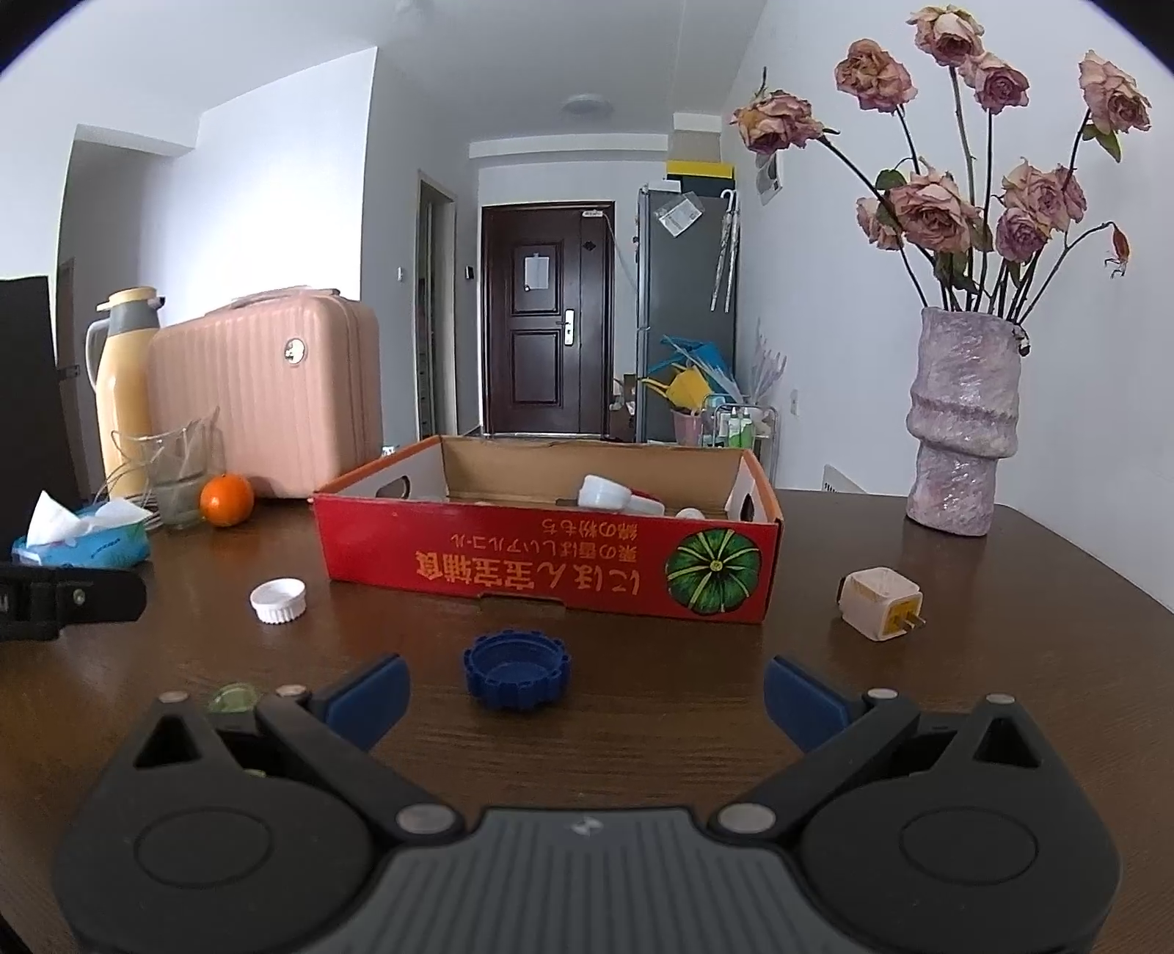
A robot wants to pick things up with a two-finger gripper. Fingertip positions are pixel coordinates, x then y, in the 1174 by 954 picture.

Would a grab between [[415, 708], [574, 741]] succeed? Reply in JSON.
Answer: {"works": false, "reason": "slips"}

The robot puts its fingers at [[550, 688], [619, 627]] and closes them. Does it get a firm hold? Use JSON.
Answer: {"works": false, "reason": "finger_hits_object"}

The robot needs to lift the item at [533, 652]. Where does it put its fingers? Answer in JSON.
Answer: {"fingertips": [[446, 686], [588, 678]]}

